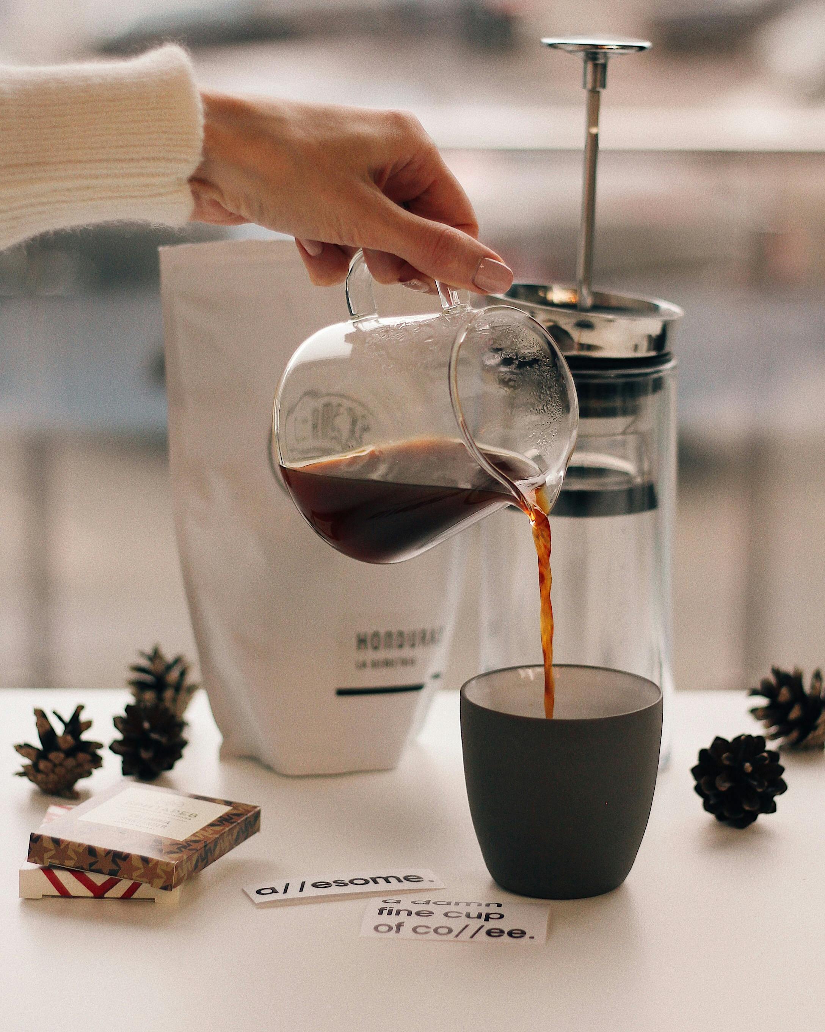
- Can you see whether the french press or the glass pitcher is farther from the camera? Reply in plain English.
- The more distant is the french press.
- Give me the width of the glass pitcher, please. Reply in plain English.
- Looks like 5 inches.
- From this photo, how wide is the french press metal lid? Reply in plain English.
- That'd be about 3 inches.
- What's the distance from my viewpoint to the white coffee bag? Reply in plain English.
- Depth: 34 inches.
